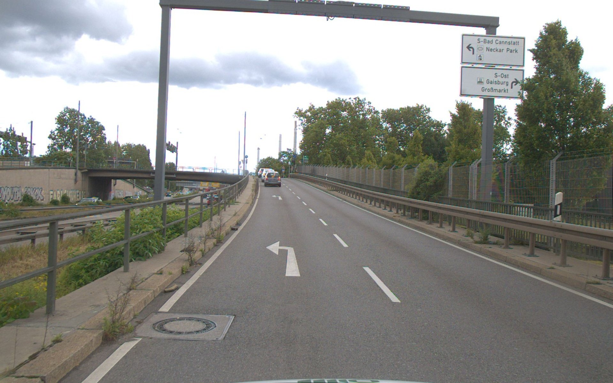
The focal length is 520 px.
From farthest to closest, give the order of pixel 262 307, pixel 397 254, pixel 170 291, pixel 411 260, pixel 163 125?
pixel 163 125 → pixel 397 254 → pixel 411 260 → pixel 170 291 → pixel 262 307

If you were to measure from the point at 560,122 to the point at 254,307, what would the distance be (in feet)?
30.7

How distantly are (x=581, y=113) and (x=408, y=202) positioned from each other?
10.8 m

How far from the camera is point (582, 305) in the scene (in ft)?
23.2

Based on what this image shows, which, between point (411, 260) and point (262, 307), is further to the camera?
point (411, 260)

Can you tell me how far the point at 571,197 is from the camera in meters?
12.8

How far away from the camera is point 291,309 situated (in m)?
6.58

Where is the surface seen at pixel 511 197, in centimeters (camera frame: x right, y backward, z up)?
(569, -1463, -24)

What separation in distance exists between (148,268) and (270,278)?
6.68 feet

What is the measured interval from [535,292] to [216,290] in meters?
4.84

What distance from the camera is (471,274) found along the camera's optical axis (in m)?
9.37

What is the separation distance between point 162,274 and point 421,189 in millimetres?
15484

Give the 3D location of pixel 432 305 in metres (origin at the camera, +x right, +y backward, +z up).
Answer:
(1.60, -6.83, -1.49)

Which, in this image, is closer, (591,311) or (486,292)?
(591,311)

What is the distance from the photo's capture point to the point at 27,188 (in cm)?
7355

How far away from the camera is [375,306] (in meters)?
6.77

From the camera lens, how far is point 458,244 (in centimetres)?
1401

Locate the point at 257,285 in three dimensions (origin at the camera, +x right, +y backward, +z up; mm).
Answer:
(-832, -7924, -1422)

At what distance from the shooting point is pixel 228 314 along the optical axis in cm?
630

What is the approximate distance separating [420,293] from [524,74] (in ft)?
41.2

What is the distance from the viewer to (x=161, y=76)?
55.5 ft

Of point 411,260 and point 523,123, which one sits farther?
point 523,123

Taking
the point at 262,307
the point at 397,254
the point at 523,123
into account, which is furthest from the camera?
the point at 523,123
